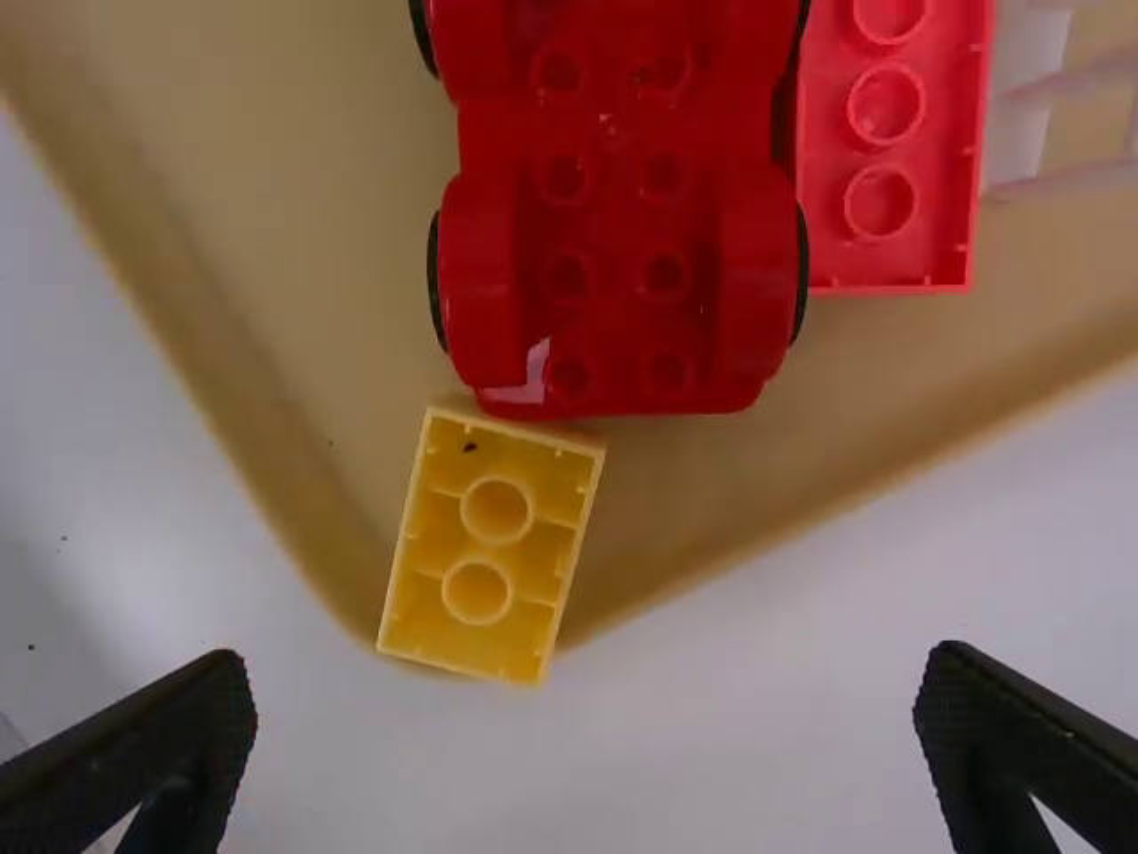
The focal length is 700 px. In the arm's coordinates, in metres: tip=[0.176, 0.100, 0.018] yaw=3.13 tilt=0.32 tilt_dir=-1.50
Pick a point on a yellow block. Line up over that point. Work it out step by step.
Yellow block: at (480, 547)
Where the gripper would land: (594, 559)
Gap right in the image ≈ -0.021 m
Gap up in the image ≈ 0.008 m
Image right, in the arm's axes = (cos(yaw), sin(yaw)) = (cos(3.13), sin(3.13)) = (-1.000, 0.012)
Image up, in the arm's axes = (-sin(yaw), cos(yaw)) = (-0.012, -1.000)
Move = gap right * image right + gap up * image up = -0.021 * (-1.000, 0.012) + 0.008 * (-0.012, -1.000) = (0.021, -0.008) m
Goal = tip + move = (0.176, 0.100) + (0.021, -0.008) = (0.197, 0.092) m
Length of the move = sqrt(0.021^2 + (-0.008)^2) = 0.022 m
Lined up before the move (within 0.02 m)? 0.022 >= 0.02, so no
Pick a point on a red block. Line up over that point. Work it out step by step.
Red block: at (886, 161)
Where the gripper would land: (594, 559)
Gap right in the image ≈ 0.050 m
Gap up in the image ≈ 0.076 m
Image right, in the arm's axes = (cos(yaw), sin(yaw)) = (cos(3.13), sin(3.13)) = (-1.000, 0.012)
Image up, in the arm's axes = (-sin(yaw), cos(yaw)) = (-0.012, -1.000)
Move = gap right * image right + gap up * image up = 0.050 * (-1.000, 0.012) + 0.076 * (-0.012, -1.000) = (-0.051, -0.075) m
Goal = tip + move = (0.176, 0.100) + (-0.051, -0.075) = (0.125, 0.025) m
Length of the move = sqrt((-0.051)^2 + (-0.075)^2) = 0.091 m
Lined up before the move (within 0.02 m)? 0.091 >= 0.02, so no
